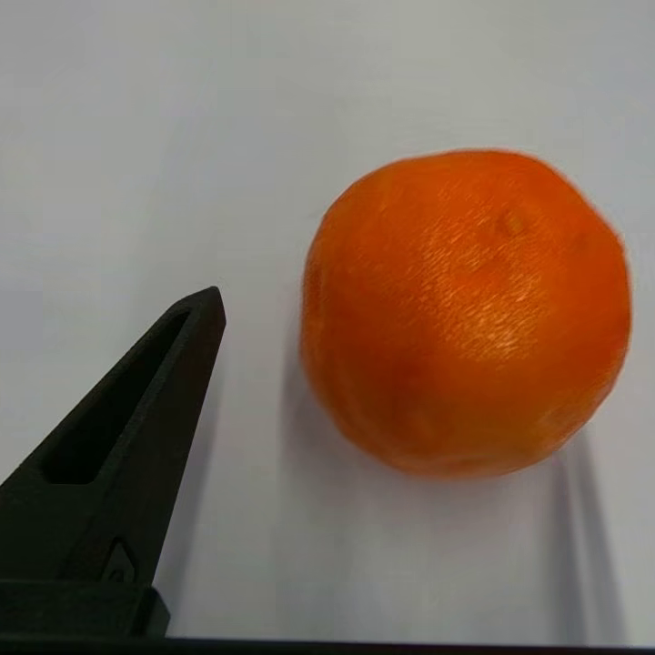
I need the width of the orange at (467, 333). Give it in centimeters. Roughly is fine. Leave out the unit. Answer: 7
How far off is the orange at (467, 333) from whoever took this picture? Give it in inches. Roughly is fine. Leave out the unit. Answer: 4
